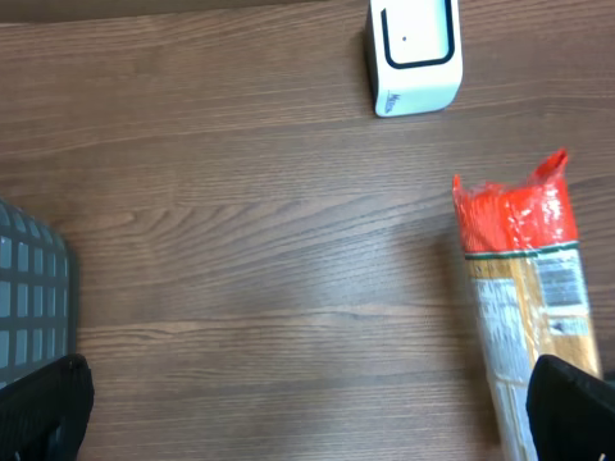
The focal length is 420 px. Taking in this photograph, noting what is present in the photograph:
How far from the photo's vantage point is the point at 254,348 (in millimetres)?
437

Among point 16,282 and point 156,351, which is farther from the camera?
point 156,351

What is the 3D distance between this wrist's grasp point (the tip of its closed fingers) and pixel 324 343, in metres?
0.354

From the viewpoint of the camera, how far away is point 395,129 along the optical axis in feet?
1.597

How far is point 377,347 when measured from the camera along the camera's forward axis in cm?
43.7

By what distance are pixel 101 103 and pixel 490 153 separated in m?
0.463

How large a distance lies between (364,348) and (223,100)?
32.7 centimetres

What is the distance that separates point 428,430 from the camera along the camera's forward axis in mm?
420

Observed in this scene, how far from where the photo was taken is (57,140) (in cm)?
48.6

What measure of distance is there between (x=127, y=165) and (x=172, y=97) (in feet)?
0.320

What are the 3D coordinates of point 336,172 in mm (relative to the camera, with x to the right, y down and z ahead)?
(33, -67, 477)

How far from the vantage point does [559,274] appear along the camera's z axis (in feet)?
0.996

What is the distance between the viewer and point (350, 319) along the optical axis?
44.3 cm

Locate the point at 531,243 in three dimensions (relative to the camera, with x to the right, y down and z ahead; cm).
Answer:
(16.4, 1.0, 30.5)

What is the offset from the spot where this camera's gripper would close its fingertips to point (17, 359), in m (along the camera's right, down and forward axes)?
(-0.224, 0.066, 0.223)

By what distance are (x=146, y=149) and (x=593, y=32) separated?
1.847ft

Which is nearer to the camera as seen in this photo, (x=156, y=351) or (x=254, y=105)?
(x=156, y=351)

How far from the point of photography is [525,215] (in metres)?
0.304

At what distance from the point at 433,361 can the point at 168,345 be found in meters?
0.280

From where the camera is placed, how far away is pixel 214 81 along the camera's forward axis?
0.501m

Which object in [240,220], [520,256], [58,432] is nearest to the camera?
[58,432]

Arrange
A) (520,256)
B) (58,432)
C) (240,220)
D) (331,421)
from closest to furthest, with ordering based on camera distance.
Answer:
(58,432) → (520,256) → (331,421) → (240,220)

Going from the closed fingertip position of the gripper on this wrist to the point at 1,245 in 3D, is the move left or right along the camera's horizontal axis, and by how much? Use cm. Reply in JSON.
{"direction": "left", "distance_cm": 23.0}

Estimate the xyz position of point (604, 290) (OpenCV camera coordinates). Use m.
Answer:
(0.321, 0.065, 0.448)

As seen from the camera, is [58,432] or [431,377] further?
[431,377]

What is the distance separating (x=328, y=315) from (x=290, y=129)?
0.217 metres

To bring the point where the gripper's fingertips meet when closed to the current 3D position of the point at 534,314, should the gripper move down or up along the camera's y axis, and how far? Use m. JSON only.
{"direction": "down", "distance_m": 0.029}
